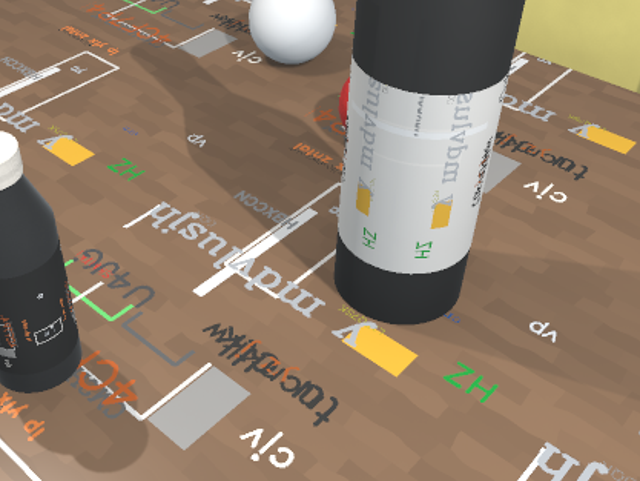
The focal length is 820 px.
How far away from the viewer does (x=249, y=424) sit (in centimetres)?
41.3

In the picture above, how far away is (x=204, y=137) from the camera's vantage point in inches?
23.88

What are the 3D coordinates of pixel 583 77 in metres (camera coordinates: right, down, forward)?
(0.218, -0.135, 0.697)

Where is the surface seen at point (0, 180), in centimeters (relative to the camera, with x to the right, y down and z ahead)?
(-13.8, -2.6, 34.4)

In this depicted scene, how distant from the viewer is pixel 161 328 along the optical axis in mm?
459

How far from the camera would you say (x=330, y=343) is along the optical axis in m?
0.458

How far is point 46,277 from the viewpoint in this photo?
1.248 ft

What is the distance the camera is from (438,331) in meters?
0.470

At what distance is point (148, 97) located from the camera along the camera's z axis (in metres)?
0.646

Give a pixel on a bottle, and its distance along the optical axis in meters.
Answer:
[13, 265], 0.362 meters

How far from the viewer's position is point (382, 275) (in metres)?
0.450

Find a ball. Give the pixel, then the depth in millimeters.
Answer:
(292, 19), 645 millimeters
